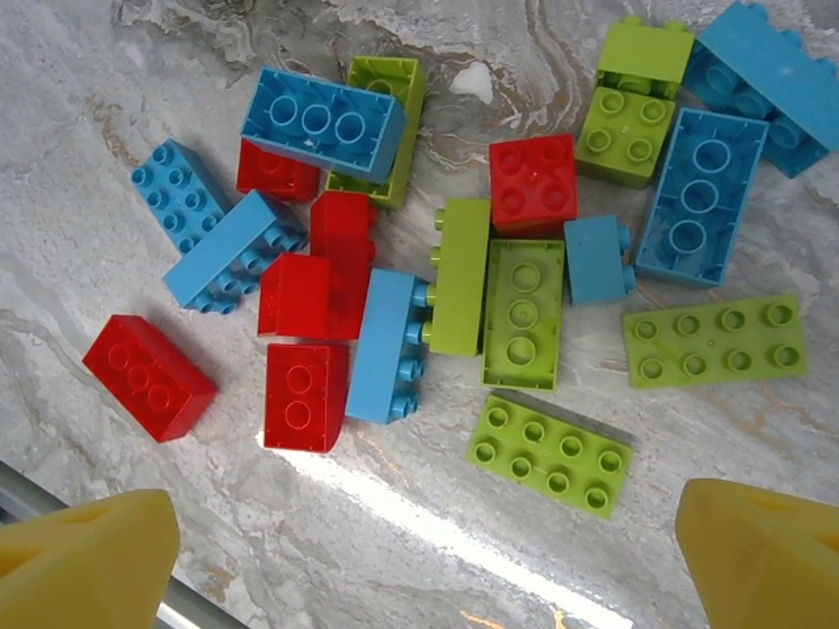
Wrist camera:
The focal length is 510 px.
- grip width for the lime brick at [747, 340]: 3.1 cm
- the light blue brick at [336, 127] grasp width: 3.4 cm
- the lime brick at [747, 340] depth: 19.9 cm
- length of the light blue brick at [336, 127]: 6.6 cm
